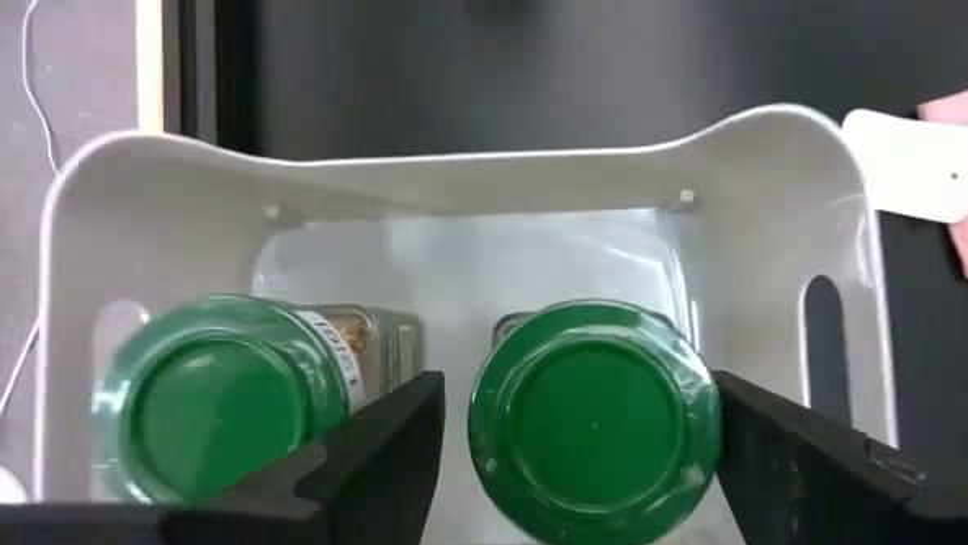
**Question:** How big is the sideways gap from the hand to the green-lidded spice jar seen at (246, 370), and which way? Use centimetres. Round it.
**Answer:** About 6 cm to the left, I think.

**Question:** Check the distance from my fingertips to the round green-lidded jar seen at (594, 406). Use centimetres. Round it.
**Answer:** I'd put it at 2 cm.

